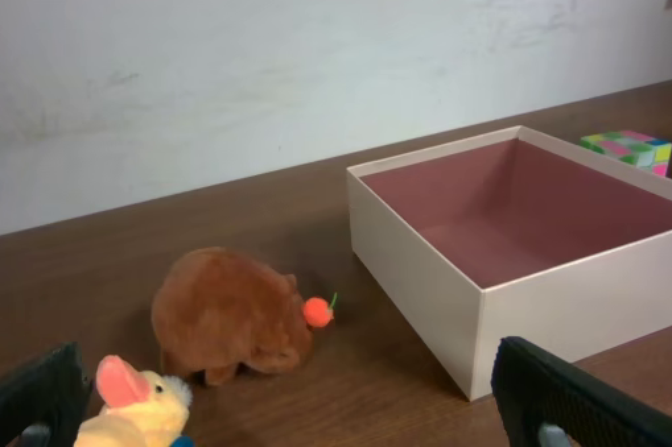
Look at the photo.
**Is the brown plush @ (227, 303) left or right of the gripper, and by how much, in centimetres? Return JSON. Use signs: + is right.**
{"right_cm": -4.4}

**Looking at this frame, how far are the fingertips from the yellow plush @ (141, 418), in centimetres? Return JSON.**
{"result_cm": 18.9}

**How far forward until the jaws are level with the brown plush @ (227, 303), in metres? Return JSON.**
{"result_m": 0.156}

